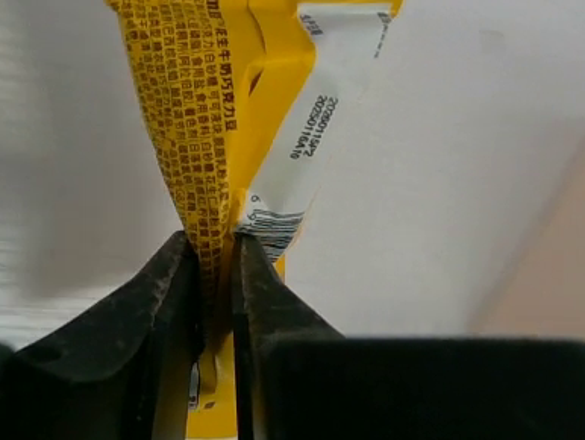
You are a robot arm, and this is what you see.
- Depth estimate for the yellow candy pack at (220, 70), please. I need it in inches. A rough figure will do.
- 5 in
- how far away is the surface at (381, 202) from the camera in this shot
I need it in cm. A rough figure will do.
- 27 cm
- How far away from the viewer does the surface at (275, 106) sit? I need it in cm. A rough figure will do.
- 13 cm
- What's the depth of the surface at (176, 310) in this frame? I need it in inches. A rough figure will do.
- 4 in
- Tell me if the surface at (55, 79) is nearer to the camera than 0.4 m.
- Yep
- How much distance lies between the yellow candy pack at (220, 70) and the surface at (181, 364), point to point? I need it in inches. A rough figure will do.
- 2 in
